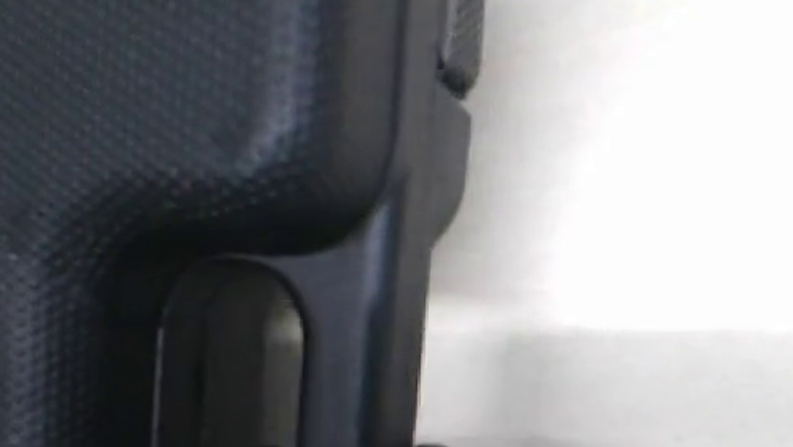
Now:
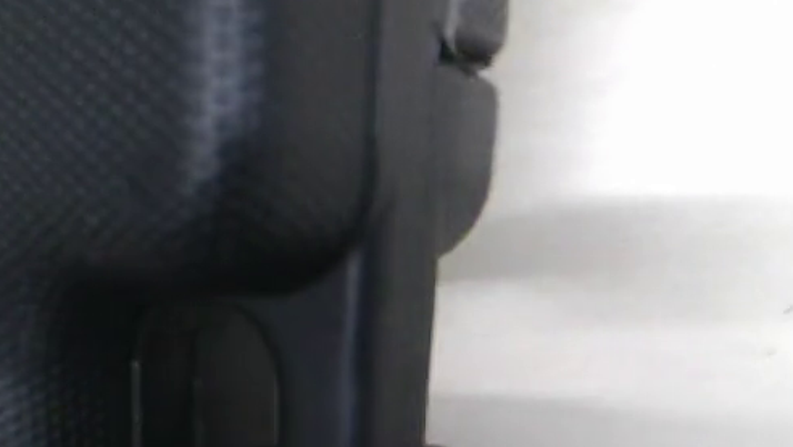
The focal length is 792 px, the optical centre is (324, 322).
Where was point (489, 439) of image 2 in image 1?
out of view
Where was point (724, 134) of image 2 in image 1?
out of view
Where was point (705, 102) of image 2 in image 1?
out of view
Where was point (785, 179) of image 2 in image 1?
out of view
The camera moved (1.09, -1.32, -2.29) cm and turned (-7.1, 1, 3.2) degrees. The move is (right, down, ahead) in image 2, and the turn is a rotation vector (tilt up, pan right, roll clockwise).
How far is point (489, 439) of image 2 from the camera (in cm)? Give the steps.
Same point in image 1: out of view, so can't triangulate
Estimated depth ≈ 18.0 cm
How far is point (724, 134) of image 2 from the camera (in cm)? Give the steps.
Same point in image 1: out of view, so can't triangulate
Estimated depth ≈ 15.2 cm
